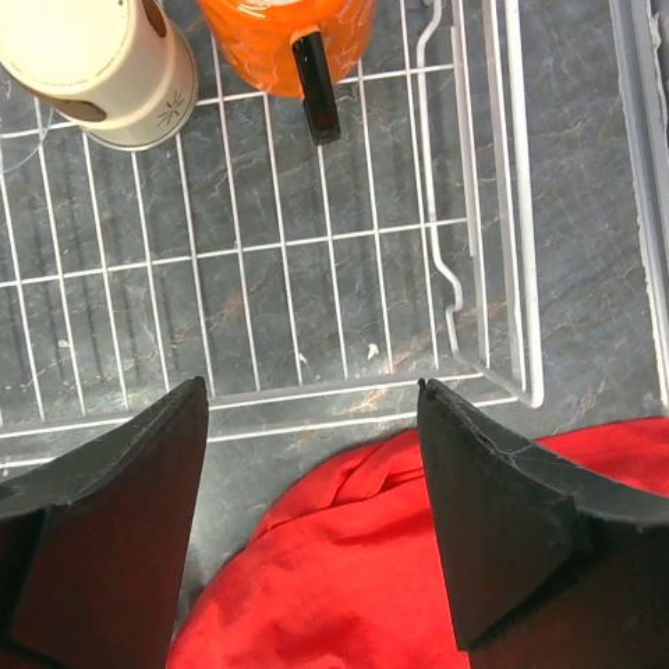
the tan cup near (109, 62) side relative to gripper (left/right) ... Left.
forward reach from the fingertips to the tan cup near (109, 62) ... 14.6 cm.
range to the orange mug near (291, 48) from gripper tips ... 16.7 cm.
